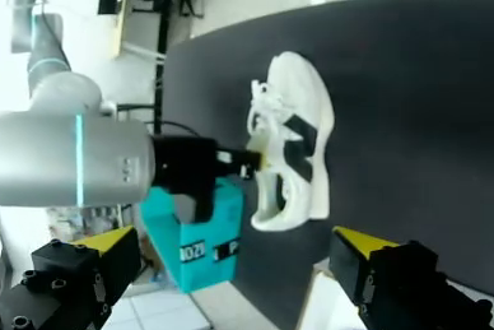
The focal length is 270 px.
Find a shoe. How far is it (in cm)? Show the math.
Location: (290, 121)
Edge pixels: (290, 52), (290, 228)
Size in the image = 228 - 52 = 176 px
Physical size: about 28.2 cm
Distance from the camera = focal length * physical size / size in the image = 270 * 28.2 / 176 = 43.3 cm
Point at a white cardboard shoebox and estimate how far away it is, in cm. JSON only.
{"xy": [330, 316], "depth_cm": 38.1}
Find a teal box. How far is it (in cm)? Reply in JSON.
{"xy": [197, 252], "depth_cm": 58.6}
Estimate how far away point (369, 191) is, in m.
0.35
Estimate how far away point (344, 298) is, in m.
0.37
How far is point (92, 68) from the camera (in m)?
2.77
